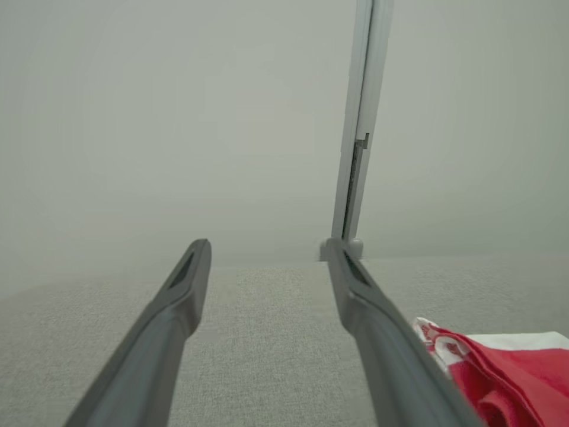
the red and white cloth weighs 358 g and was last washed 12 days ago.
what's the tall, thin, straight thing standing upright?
a metal post
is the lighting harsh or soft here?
it's soft and fairly even, with no harsh shadows.
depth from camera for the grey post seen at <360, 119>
Approx. 26.2 inches
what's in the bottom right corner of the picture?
a bunched-up piece of fabric
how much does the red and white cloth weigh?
358 g
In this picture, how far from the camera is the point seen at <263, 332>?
Approx. 11.1 inches
